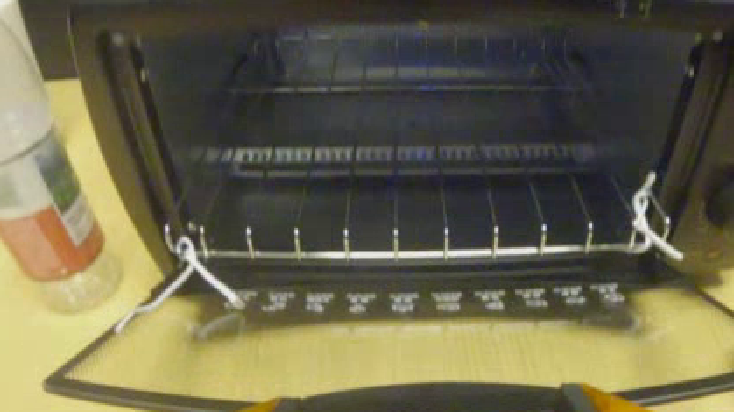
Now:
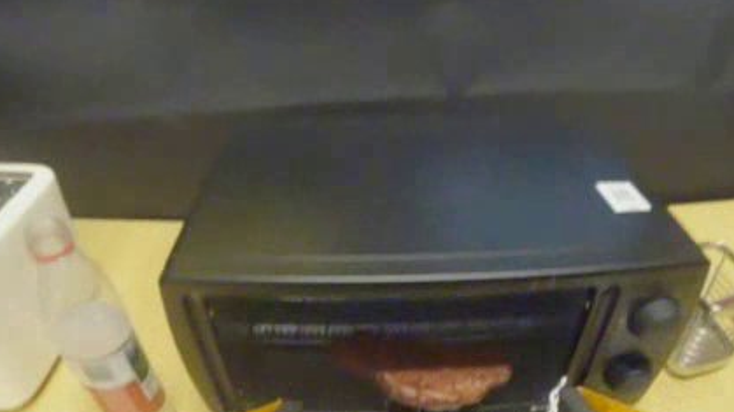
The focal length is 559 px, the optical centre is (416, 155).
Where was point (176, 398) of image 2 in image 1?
[117, 246]
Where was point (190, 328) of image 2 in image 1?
[112, 97]
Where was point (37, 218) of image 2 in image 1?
out of view
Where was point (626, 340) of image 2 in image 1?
out of view
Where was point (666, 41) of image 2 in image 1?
out of view
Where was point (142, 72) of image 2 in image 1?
out of view
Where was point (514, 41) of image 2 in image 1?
out of view
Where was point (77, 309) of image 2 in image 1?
out of view
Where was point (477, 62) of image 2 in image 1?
out of view
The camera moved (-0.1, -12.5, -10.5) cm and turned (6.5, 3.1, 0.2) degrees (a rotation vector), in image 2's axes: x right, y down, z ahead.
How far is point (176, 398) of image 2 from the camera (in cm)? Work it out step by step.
Match in image 1: (117, 246)
Lens distortion: too large to triangulate
Depth by eye ≈ 40.9 cm
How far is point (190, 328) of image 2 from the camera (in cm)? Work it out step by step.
Match in image 1: (112, 97)
Lens distortion: too large to triangulate
Depth by eye ≈ 31.5 cm
